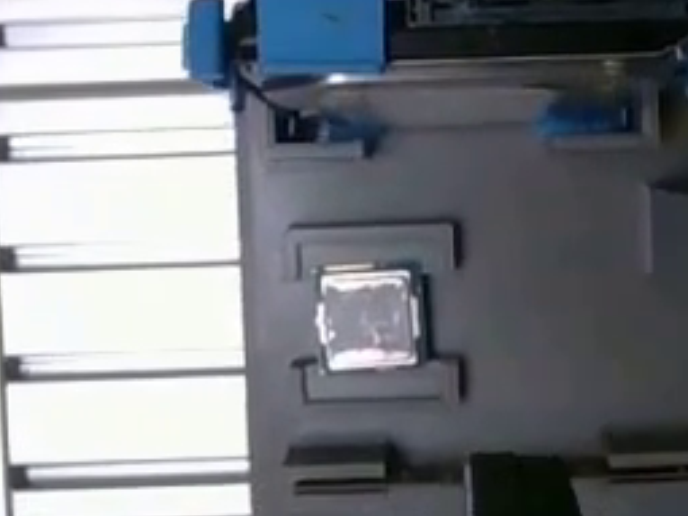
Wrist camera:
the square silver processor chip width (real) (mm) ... 35
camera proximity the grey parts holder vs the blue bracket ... blue bracket
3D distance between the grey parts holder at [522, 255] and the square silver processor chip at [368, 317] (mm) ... 57
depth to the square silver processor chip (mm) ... 360
